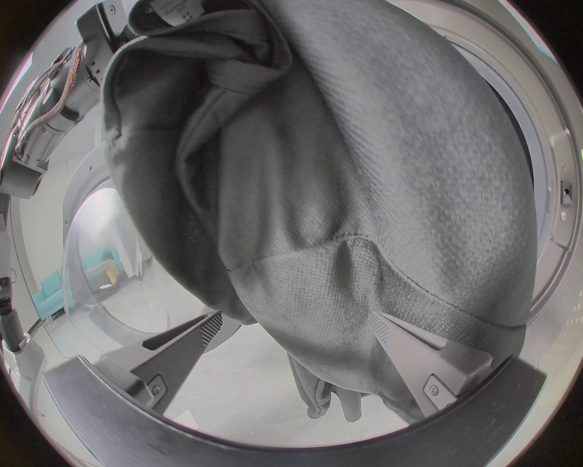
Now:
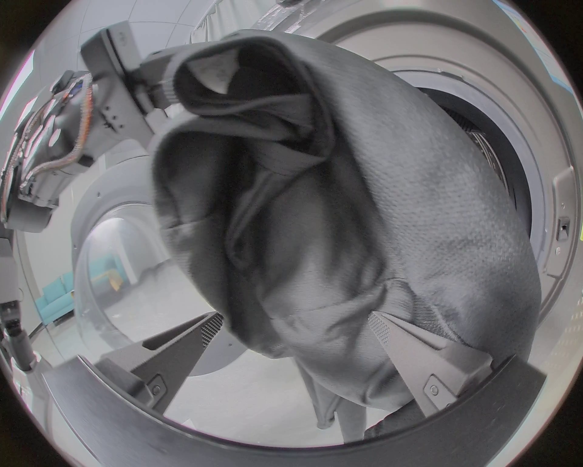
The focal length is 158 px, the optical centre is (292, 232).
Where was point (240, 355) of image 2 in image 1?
[229, 337]
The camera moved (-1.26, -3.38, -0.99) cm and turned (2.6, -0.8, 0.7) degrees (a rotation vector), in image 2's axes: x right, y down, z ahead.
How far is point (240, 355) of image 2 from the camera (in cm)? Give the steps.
Match in image 1: (229, 337)
Lens distortion: too large to triangulate
Depth by eye: about 26.2 cm
